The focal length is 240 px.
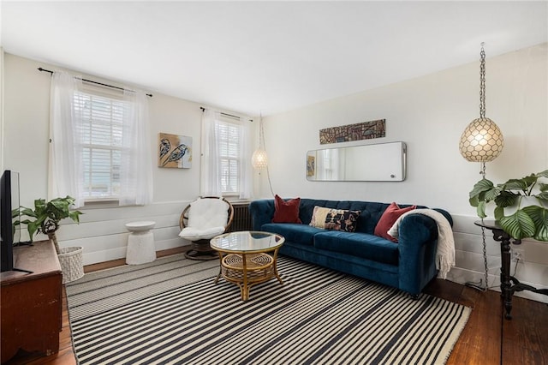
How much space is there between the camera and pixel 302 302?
2.20 m

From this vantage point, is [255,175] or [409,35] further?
[255,175]

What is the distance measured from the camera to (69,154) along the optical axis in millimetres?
2947

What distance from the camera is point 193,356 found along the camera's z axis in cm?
151

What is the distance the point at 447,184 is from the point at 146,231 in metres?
3.94

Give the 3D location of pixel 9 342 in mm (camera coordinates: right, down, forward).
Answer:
(-1476, 892, 1342)

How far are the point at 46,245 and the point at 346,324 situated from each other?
263 cm

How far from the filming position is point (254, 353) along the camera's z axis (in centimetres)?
154

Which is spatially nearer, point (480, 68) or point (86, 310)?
point (86, 310)

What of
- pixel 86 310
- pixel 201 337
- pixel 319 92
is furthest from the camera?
pixel 319 92

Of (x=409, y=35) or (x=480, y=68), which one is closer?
(x=409, y=35)

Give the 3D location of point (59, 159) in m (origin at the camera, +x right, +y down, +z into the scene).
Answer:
(-2.58, -0.27, 2.89)

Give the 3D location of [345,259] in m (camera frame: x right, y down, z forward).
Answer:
(0.81, 0.87, 2.73)

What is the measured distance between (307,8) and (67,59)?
2.79 m

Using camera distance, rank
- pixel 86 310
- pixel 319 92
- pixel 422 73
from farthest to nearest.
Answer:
pixel 319 92, pixel 422 73, pixel 86 310

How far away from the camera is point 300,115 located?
4.46 meters

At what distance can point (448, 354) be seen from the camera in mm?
1553

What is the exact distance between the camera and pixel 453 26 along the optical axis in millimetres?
2105

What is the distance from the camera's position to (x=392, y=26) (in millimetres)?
2115

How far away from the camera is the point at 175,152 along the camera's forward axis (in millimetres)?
3965

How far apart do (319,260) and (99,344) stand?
7.28 feet

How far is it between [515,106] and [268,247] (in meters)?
2.91

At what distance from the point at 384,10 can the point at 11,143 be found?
4002mm
